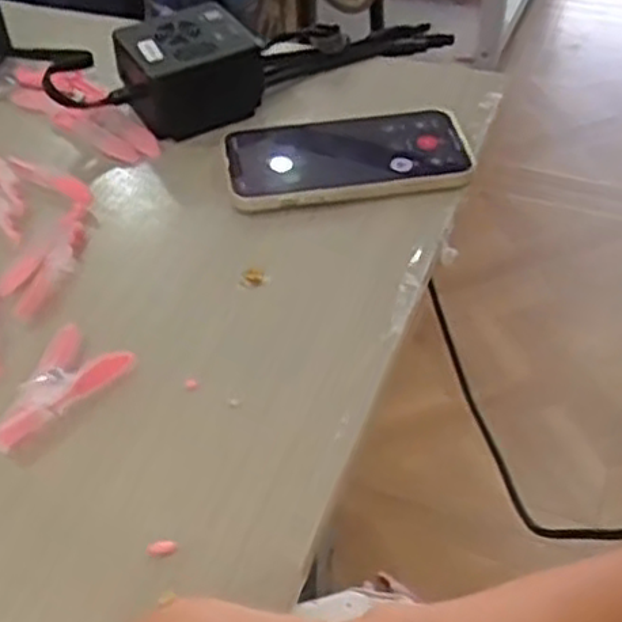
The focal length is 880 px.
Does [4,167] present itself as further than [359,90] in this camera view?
No

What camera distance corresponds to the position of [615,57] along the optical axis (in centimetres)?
210.3

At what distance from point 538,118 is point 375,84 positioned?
54.14 inches

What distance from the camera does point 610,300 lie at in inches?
60.22

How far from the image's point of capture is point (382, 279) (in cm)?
55.1

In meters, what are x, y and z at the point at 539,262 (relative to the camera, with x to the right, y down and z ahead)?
(0.405, -0.083, 1.589)

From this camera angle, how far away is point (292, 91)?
1.982ft

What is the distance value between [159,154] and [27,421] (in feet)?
0.735

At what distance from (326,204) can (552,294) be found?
110.4cm

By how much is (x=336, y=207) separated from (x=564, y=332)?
1.055 m

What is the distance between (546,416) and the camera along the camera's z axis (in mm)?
1396

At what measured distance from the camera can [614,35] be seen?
2221 millimetres

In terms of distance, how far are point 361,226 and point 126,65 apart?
0.609 ft

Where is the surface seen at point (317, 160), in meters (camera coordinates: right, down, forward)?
(0.003, -0.087, 0.523)

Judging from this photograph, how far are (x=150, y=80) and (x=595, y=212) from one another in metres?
1.288

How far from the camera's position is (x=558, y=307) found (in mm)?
1527

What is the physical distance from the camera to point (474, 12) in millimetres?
2316

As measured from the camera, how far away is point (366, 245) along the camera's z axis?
0.539 metres

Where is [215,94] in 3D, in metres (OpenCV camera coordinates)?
(-0.060, -0.134, 0.555)
